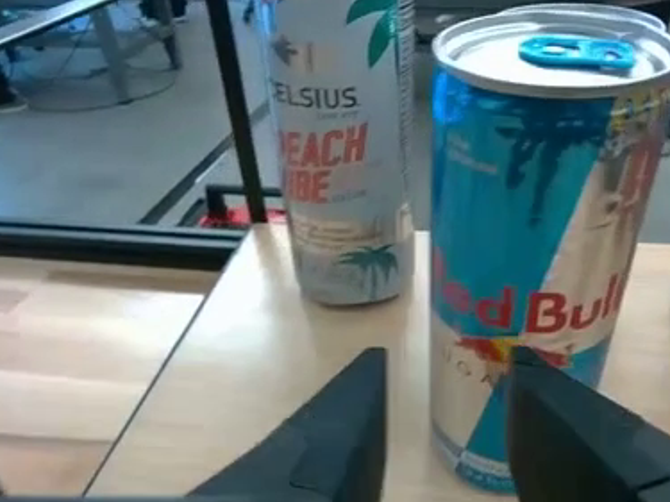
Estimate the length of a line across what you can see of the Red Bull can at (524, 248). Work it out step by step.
True size ≈ 4.9 cm
Endpoints: (432, 248), (635, 249)
Size in the image = √((635 − 432)² + (249 − 248)²) = 203 px
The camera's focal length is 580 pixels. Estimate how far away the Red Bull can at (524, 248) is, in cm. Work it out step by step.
Depth = focal length × true size ÷ size in the image = 580 × 4.9 ÷ 203 = 14.0 cm
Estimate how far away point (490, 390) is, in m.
0.160
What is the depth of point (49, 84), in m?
3.070
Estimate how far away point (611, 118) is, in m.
0.110
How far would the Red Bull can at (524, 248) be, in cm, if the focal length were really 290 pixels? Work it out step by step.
Depth = focal length × true size ÷ size in the image = 290 × 4.9 ÷ 203 = 7.0 cm
